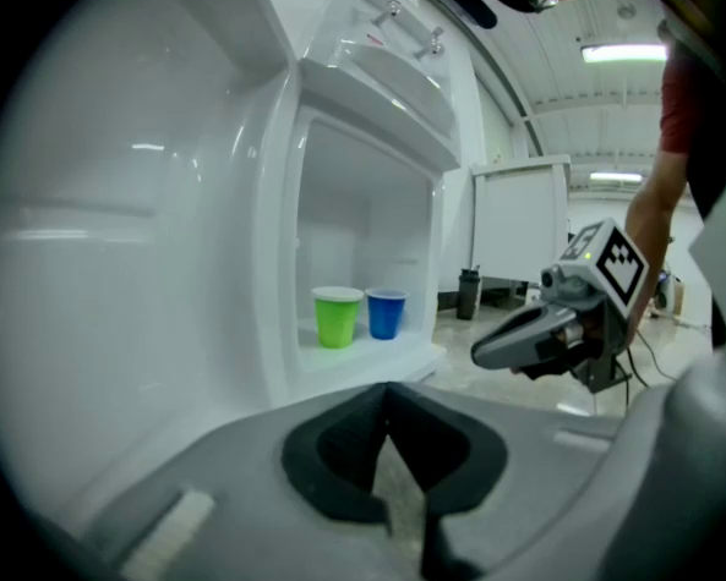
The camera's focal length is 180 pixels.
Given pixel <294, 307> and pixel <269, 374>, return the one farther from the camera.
Pixel <294, 307>.

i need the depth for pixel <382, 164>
Approx. 267 mm.

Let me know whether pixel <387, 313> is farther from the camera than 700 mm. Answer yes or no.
No.

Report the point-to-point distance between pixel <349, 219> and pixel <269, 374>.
Approx. 335 mm.

